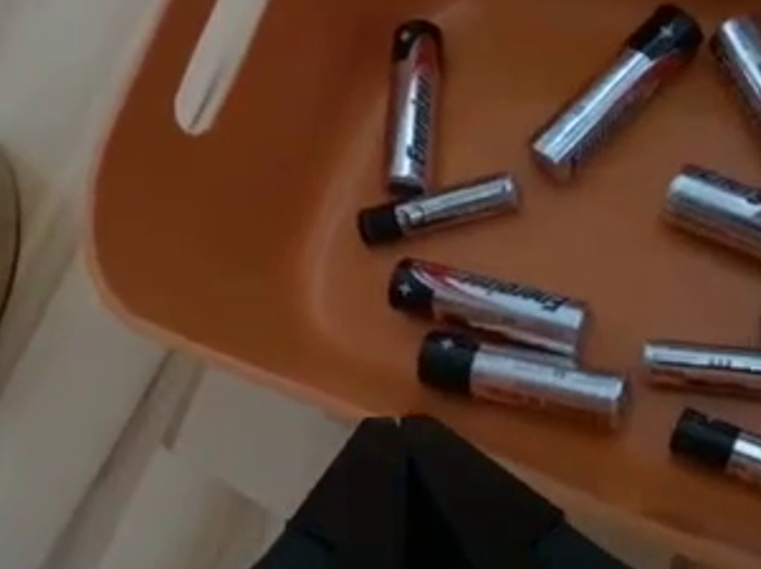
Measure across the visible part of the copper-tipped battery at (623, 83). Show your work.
Real size ≈ 5.0 cm
Opposite edges: (541, 166), (689, 18)
Apparent size = √((689 - 541)² + (166 - 18)²) = 209 px
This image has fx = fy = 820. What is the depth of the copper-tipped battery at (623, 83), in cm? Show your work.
Distance from the camera = focal length × real size / apparent size = 820 × 5.0 / 209 = 19.6 cm
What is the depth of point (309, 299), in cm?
23.2
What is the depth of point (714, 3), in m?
0.203
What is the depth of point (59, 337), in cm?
27.5
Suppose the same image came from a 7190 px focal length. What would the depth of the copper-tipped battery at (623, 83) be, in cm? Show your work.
Distance from the camera = focal length × real size / apparent size = 7190 × 5.0 / 209 = 172.0 cm
